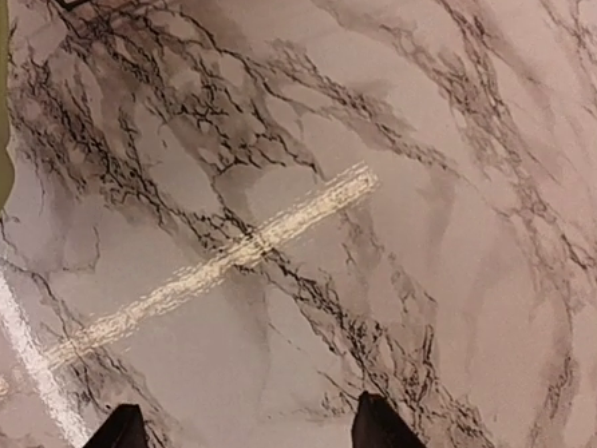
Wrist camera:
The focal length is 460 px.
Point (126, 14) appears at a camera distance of 241 millimeters.
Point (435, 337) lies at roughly 241 millimeters from the camera.
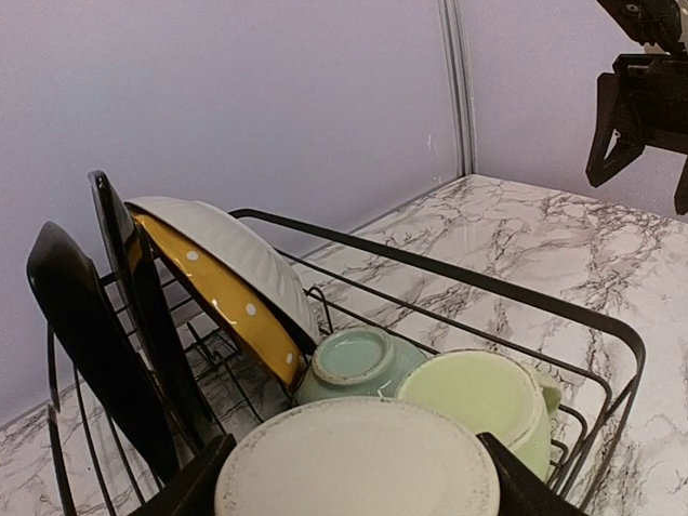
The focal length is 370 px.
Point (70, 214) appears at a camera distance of 341 millimeters.
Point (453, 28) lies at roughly 625 millimeters from the camera.
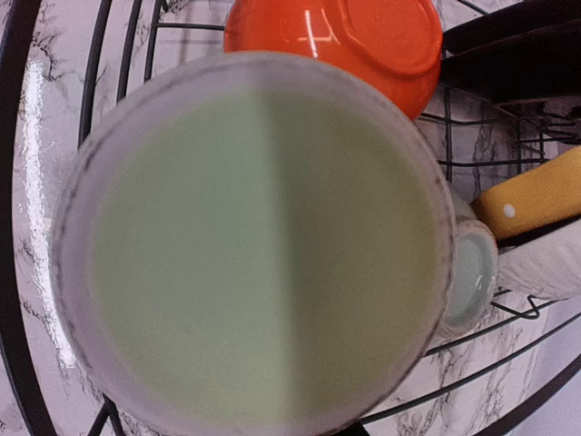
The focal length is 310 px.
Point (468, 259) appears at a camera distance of 121 millimeters.
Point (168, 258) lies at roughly 66 millimeters from the camera.
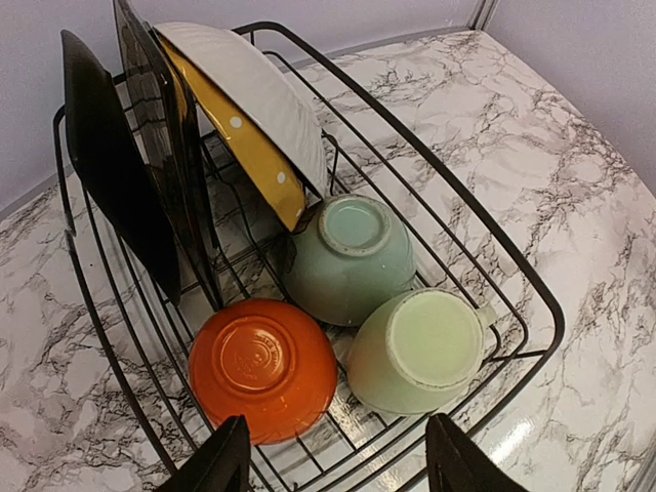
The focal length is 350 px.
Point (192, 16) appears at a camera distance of 323 millimeters.
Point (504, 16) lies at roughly 555 millimeters from the camera.
